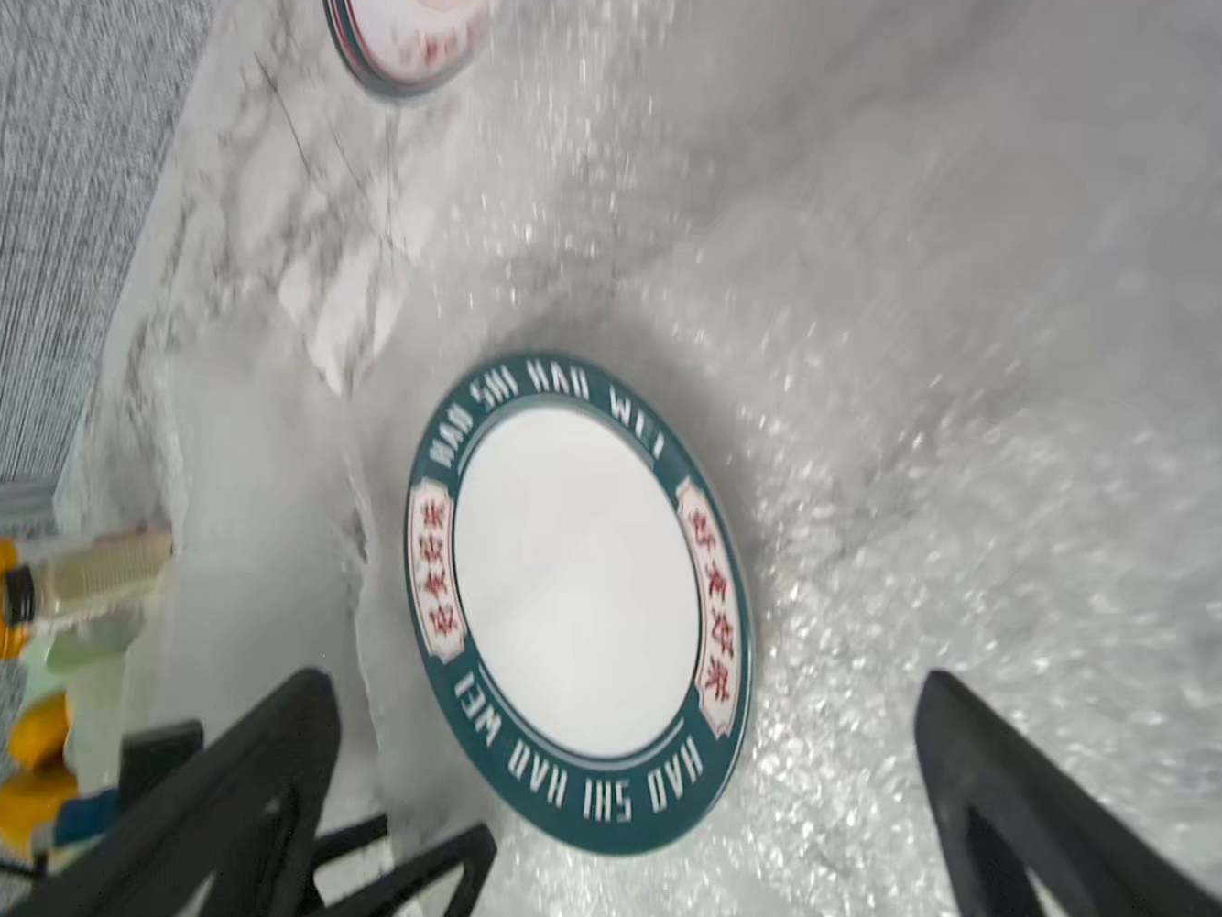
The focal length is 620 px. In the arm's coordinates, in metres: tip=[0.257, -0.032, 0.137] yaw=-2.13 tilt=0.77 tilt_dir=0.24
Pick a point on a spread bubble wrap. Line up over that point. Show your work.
Spread bubble wrap: pixel (910, 553)
Where the gripper would land: (849, 557)
Offset right in the picture: about 0.018 m
Offset up in the picture: about 0.004 m
Picture right, in the arm's axes = (cos(yaw), sin(yaw)) = (cos(-2.13), sin(-2.13)) = (-0.531, -0.848)
Picture up, in the arm's axes = (-sin(yaw), cos(yaw)) = (0.848, -0.531)
Move = offset right * picture right + offset up * picture up = 0.018 * (-0.531, -0.848) + 0.004 * (0.848, -0.531) = (-0.006, -0.017) m
New position = tip + move = (0.257, -0.032) + (-0.006, -0.017) = (0.251, -0.049) m
Length of the move = sqrt((-0.006)^2 + (-0.017)^2) = 0.018 m
Lined up before moving (within 0.02 m)? 0.018 < 0.02, so yes
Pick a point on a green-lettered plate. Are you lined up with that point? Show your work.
Green-lettered plate: pixel (580, 591)
Where the gripper would land: (849, 557)
Offset right in the picture: about -0.111 m
Offset up in the picture: about -0.030 m
Picture right, in the arm's axes = (cos(yaw), sin(yaw)) = (cos(-2.13), sin(-2.13)) = (-0.531, -0.848)
Picture up, in the arm's axes = (-sin(yaw), cos(yaw)) = (0.848, -0.531)
Move = offset right * picture right + offset up * picture up = -0.111 * (-0.531, -0.848) + (-0.030) * (0.848, -0.531) = (0.034, 0.110) m
New position = tip + move = (0.257, -0.032) + (0.034, 0.110) = (0.291, 0.078) m
Length of the move = sqrt(0.034^2 + 0.110^2) = 0.115 m
Lined up (within 0.02 m)? 0.115 >= 0.02, so no
